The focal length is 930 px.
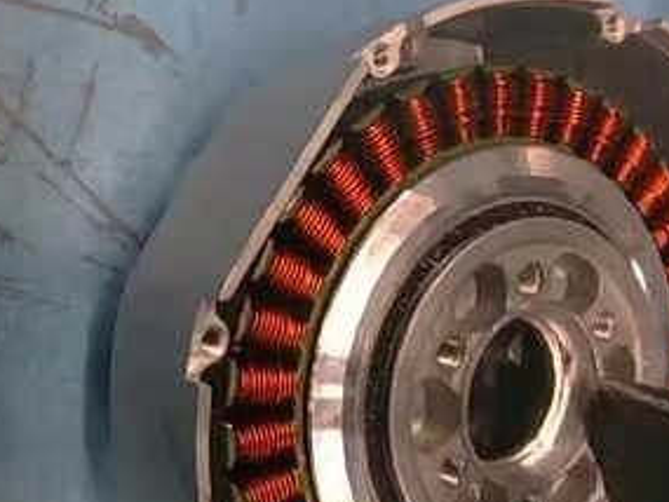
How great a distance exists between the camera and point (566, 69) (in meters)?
0.13

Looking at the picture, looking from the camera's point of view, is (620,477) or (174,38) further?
(174,38)

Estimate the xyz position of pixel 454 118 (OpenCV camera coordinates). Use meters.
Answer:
(0.014, -0.016, 0.117)

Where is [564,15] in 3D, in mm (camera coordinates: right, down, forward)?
(27, -28, 121)

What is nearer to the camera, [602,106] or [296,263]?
[296,263]

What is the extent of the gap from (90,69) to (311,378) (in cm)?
5.0

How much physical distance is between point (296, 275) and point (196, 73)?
3.9 centimetres

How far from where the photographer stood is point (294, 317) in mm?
106

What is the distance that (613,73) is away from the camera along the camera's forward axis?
132 mm

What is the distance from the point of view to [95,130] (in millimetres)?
120

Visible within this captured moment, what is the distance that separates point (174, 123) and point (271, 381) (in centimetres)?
4.2

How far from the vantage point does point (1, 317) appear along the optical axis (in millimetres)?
113

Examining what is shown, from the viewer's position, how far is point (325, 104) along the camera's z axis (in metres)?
0.10

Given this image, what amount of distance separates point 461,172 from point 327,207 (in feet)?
0.06

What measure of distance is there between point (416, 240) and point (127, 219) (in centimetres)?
3.9

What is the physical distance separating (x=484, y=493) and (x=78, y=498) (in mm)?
53

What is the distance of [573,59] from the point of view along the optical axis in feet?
0.43

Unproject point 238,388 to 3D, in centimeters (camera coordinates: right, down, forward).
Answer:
(-1.1, 1.5, 10.1)

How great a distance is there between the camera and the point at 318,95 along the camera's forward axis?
104 millimetres

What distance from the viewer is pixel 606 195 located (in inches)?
5.10

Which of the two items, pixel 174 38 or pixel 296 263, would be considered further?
pixel 174 38
